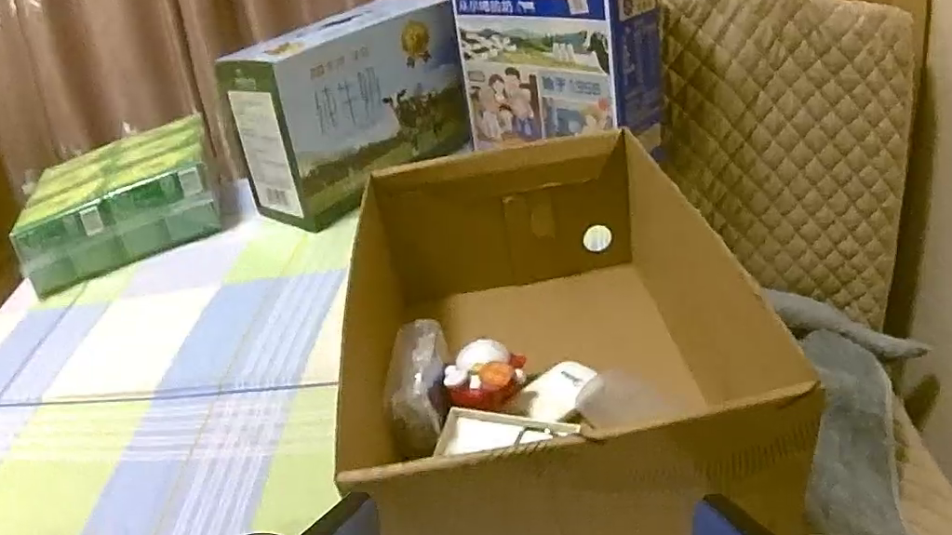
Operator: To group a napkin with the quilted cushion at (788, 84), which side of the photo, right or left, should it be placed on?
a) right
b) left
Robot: a)
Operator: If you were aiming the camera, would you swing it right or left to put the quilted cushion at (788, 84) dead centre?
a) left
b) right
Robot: b)
